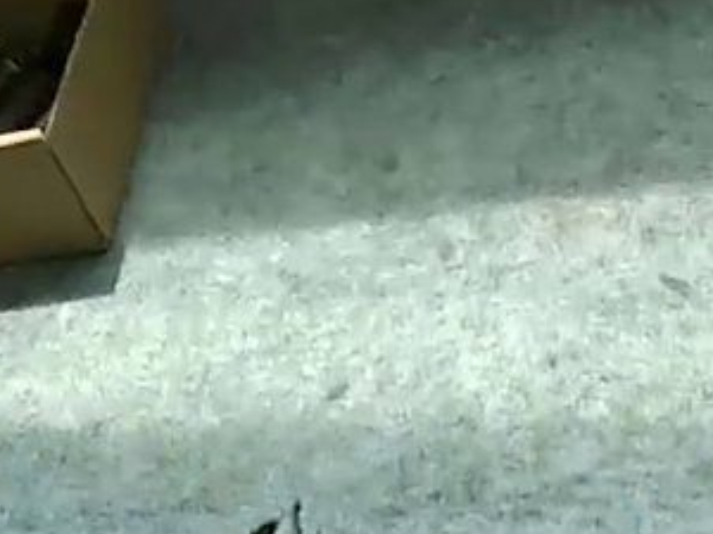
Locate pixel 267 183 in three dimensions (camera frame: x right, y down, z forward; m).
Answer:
(-0.030, -0.028, 0.369)

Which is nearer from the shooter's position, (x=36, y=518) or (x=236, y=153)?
(x=36, y=518)

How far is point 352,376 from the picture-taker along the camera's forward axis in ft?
0.991

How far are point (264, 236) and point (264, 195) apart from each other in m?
0.020

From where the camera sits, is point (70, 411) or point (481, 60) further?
point (481, 60)

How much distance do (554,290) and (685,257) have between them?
37 mm

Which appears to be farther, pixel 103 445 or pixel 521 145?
pixel 521 145

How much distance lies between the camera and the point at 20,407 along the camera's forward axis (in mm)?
326

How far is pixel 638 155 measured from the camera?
1.099 ft

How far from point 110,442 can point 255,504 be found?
5.4 centimetres

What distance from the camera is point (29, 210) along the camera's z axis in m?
0.355

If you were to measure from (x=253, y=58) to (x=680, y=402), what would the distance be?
8.92 inches

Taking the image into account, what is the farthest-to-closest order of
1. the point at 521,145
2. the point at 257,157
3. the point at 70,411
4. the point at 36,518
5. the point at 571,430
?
the point at 257,157 → the point at 521,145 → the point at 70,411 → the point at 36,518 → the point at 571,430

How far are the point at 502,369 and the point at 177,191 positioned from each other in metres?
0.146

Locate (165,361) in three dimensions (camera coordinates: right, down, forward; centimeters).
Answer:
(-5.8, 2.9, 32.5)

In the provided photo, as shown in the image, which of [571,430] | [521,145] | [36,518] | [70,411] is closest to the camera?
[571,430]

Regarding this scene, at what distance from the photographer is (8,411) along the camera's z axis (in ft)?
1.069

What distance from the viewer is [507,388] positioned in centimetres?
28.6

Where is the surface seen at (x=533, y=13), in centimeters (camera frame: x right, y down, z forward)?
(6.3, -9.0, 39.7)

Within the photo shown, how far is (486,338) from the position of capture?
29.9cm

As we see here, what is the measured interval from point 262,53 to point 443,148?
0.101 m

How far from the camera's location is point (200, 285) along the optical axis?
34.4cm

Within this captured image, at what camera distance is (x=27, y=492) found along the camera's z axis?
0.302m
